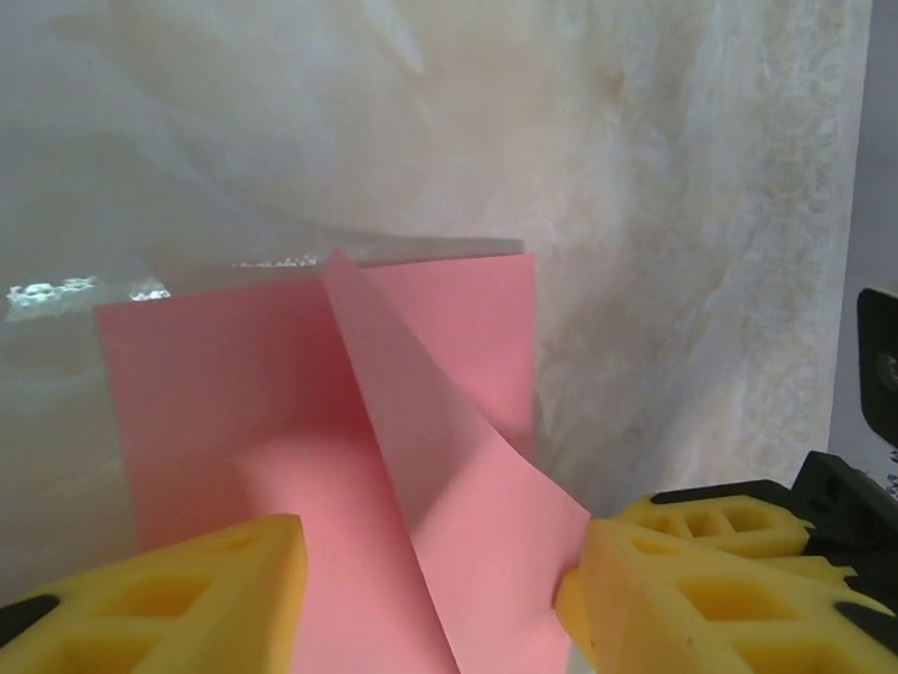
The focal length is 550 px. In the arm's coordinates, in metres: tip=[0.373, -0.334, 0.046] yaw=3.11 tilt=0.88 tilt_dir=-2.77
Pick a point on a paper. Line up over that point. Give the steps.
Paper: pixel (250, 417)
Going straight down, the gripper lands at: (347, 497)
Offset right in the image ≈ -0.020 m
Offset up in the image ≈ 0.020 m
Image right, in the arm's axes = (cos(yaw), sin(yaw)) = (cos(3.11), sin(3.11)) = (-1.000, 0.032)
Image up, in the arm's axes = (-sin(yaw), cos(yaw)) = (-0.032, -1.000)
Move = offset right × image right + offset up × image up = -0.020 × (-1.000, 0.032) + 0.020 × (-0.032, -1.000) = (0.019, -0.021) m
Target = tip + move = (0.373, -0.334) + (0.019, -0.021) = (0.392, -0.355) m
Distance to move = √(0.019² + (-0.021)²) = 0.028 m
Already lined up (within 0.02 m)? 0.028 ≥ 0.02, so no
